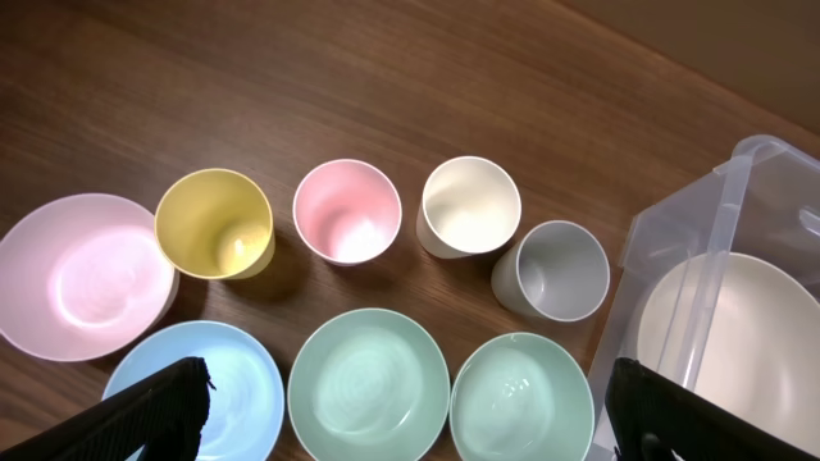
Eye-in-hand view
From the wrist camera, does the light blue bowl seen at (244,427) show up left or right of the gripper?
Left.
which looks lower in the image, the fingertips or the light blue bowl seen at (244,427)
The light blue bowl seen at (244,427).
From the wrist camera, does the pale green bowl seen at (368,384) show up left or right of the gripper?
Left.
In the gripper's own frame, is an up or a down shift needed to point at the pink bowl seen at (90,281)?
Down.
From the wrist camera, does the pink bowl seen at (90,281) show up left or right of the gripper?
Left.
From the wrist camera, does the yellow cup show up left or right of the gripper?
Left.
